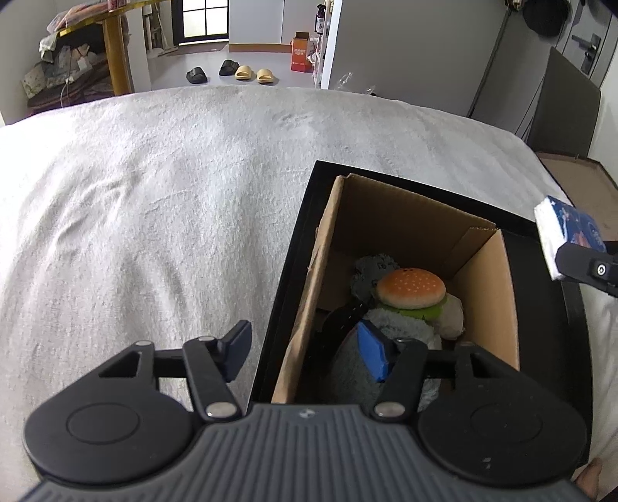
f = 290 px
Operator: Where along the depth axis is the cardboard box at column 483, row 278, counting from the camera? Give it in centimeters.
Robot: It's roughly 21 centimeters from the lens.
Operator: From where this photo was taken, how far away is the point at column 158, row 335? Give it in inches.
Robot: Roughly 9 inches.
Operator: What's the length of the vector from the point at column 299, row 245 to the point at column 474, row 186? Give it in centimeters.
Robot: About 34 centimeters.
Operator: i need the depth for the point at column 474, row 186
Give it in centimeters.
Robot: Estimated at 41 centimeters.
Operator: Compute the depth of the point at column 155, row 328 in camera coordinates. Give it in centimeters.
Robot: The depth is 23 centimeters.
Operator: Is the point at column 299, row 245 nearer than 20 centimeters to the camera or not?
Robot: nope
